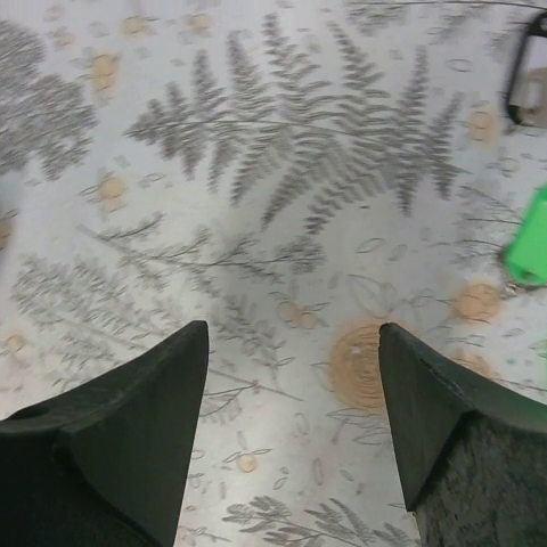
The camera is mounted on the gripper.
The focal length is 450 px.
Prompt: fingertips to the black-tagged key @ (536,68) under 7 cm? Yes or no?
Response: No

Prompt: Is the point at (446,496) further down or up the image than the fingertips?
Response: Down

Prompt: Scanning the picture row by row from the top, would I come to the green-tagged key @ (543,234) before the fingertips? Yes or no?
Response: Yes

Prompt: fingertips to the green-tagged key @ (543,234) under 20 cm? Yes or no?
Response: Yes

